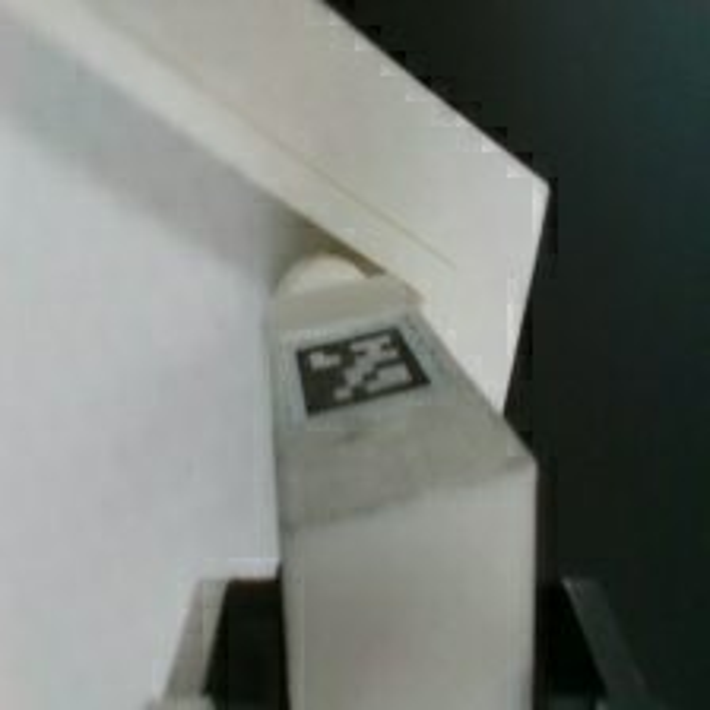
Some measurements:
depth to pixel <55, 122> (inches)	5.2
pixel <629, 410>-pixel <106, 71> closer to camera	pixel <106, 71>
range to pixel <30, 553> (inches)	5.6
viewer distance to pixel <179, 258> (inches)	5.6
